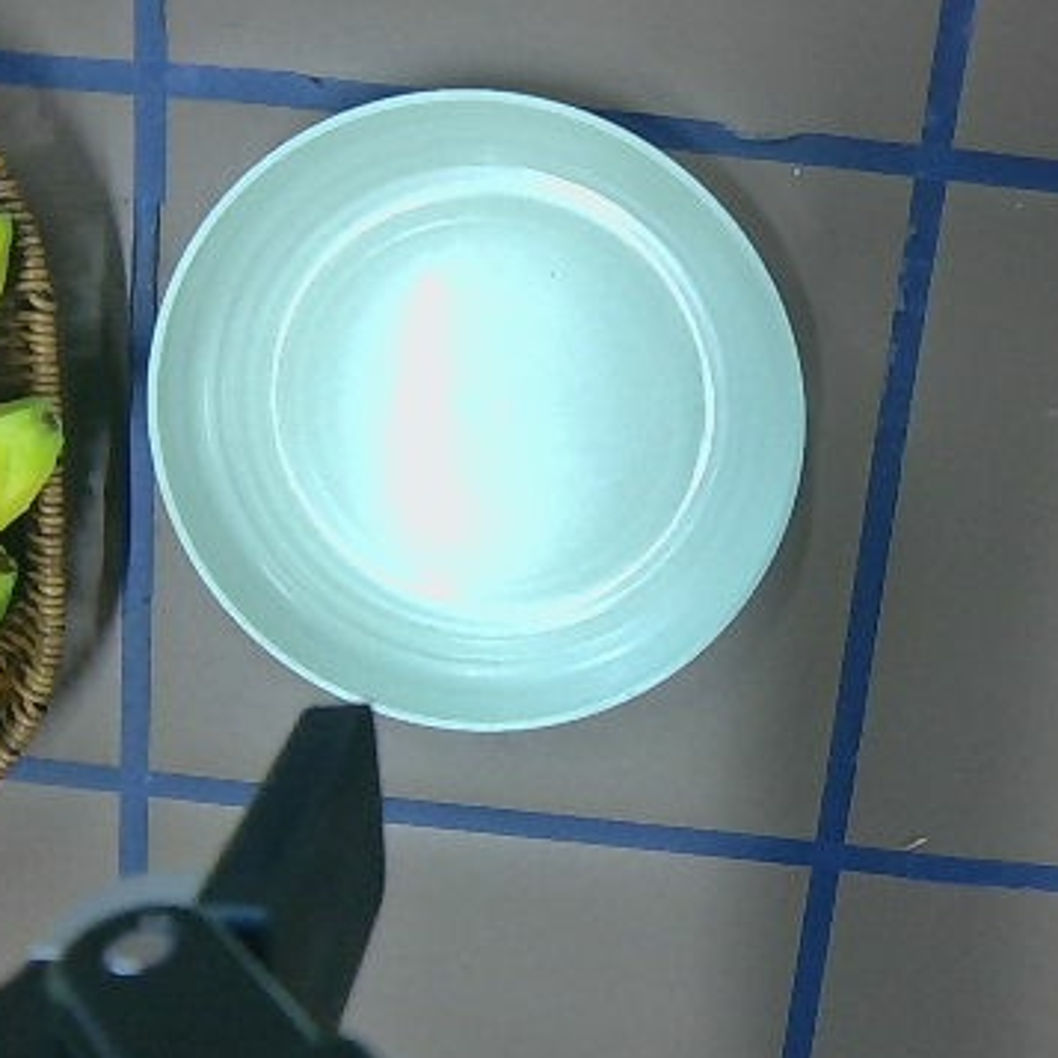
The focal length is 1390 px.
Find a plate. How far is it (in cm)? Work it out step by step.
Location: (481, 416)
Opposite edges: (149, 408), (804, 408)
Apparent size = 804 − 149 = 655 px
Real size ≈ 19.6 cm
Depth = focal length × real size ÷ apparent size = 1390 × 19.6 ÷ 655 = 41.6 cm
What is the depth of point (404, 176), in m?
0.411
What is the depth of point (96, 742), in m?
0.472
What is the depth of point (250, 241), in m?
0.410
